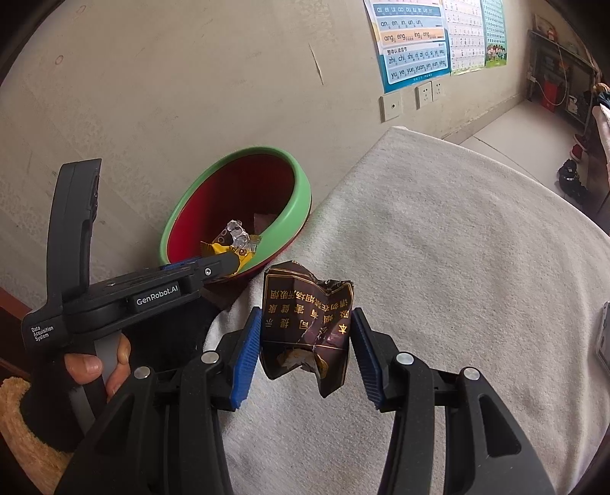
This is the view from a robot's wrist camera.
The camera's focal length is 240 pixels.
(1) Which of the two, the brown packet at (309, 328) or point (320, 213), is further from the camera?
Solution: point (320, 213)
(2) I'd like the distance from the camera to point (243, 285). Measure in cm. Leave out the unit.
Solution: 28
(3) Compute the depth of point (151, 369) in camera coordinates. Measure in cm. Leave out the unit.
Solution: 6
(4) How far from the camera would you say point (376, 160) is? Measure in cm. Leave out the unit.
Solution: 30
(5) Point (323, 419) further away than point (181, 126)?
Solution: No
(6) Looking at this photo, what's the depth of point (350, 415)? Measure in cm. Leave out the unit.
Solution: 16
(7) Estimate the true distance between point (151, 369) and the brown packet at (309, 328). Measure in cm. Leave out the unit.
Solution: 7
